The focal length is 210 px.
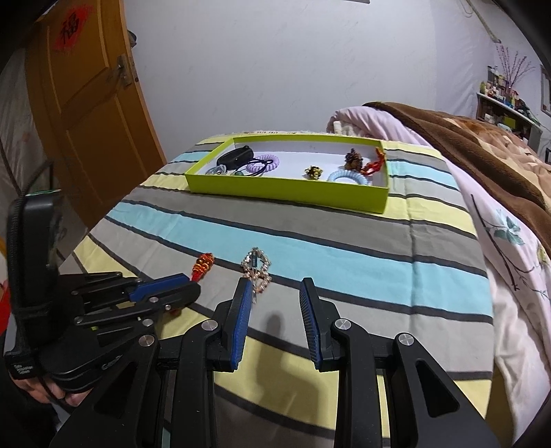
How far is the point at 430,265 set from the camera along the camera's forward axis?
153mm

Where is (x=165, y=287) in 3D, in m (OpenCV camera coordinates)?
(-0.089, 0.046, 0.154)

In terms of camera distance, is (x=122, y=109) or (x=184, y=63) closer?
(x=122, y=109)

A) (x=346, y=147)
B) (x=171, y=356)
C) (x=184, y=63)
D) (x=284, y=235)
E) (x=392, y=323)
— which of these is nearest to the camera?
(x=171, y=356)

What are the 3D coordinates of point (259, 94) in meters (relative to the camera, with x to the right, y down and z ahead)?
(-0.089, -0.828, 1.087)

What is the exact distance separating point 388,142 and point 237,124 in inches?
43.18

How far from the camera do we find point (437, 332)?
0.365ft

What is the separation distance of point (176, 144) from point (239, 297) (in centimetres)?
145.0

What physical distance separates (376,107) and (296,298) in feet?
2.265

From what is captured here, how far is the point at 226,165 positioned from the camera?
1.095 feet

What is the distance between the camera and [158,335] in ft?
0.491

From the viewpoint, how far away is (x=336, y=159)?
318 millimetres

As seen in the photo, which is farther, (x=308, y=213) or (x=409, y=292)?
(x=308, y=213)

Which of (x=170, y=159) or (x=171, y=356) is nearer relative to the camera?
(x=171, y=356)

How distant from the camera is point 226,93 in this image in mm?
1061

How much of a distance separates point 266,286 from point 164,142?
56.50 inches

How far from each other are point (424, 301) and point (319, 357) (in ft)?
0.409

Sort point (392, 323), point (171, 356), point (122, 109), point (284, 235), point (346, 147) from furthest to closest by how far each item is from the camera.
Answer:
point (122, 109)
point (346, 147)
point (284, 235)
point (392, 323)
point (171, 356)

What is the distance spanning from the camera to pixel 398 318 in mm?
132

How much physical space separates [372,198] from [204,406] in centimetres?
22.3

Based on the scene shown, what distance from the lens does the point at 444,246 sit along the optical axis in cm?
16.1

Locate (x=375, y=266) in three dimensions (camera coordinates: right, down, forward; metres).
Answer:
(0.089, 0.031, 0.170)

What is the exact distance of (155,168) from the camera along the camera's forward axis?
0.990 metres
